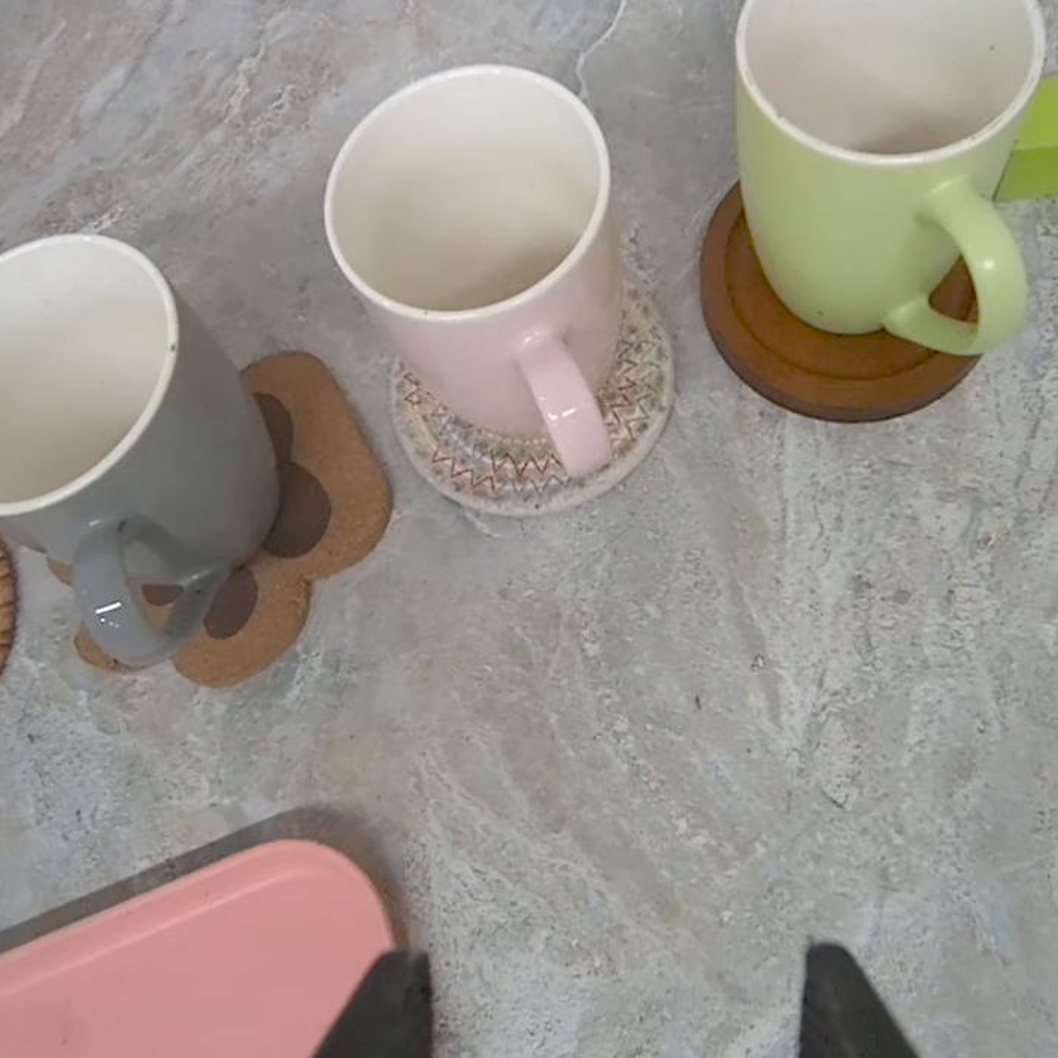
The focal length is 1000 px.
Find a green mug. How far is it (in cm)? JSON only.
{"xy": [890, 121], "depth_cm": 34.2}
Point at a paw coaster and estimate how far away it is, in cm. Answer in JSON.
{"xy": [317, 493], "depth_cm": 36.7}
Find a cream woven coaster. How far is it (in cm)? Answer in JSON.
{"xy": [503, 469], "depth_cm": 36.2}
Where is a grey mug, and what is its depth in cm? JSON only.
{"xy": [76, 402], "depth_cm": 32.4}
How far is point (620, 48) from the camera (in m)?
0.440
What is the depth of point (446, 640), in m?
0.346
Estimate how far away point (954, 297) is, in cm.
35.4
